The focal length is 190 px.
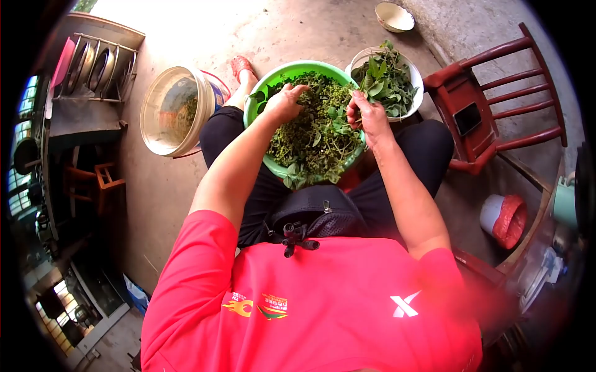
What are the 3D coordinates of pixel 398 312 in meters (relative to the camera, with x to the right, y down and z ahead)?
(0.110, 0.137, 0.158)

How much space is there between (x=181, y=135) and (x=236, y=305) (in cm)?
78.8

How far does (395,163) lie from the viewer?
31.8cm

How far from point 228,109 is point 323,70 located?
0.931 feet

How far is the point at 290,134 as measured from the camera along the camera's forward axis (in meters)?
0.491

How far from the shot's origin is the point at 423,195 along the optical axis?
29.0 centimetres

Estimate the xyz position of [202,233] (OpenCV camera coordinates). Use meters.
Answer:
(-0.114, 0.052, 0.196)

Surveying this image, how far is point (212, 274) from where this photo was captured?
6.69 inches

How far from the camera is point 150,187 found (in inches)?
35.13

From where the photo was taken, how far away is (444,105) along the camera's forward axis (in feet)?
1.450

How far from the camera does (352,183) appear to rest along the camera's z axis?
0.644 meters

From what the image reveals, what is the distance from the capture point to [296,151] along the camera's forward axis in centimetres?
52.2

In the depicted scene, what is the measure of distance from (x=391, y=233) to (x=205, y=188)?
357 mm

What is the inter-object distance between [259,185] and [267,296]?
0.330 metres

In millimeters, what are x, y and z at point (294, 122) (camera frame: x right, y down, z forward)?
(-14, -179, 492)

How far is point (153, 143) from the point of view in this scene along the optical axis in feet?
1.721
